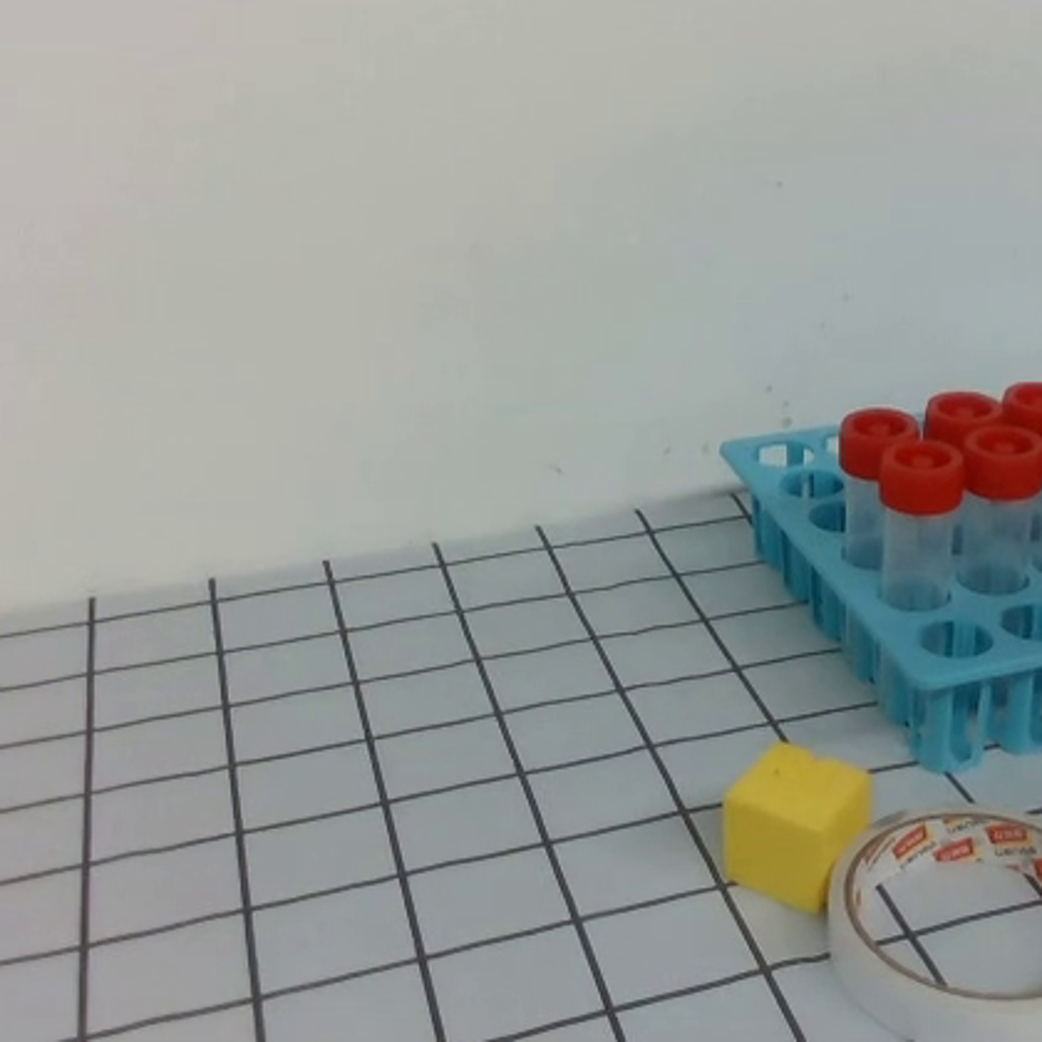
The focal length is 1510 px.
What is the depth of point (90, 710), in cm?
56.8
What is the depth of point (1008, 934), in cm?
47.1
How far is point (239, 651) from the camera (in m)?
0.604
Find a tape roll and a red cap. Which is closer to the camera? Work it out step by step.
Tape roll: at (926, 1013), depth: about 42.7 cm
Red cap: at (872, 430), depth: about 55.1 cm
Compare the depths: 42.7 < 55.1
Closer to the camera: tape roll
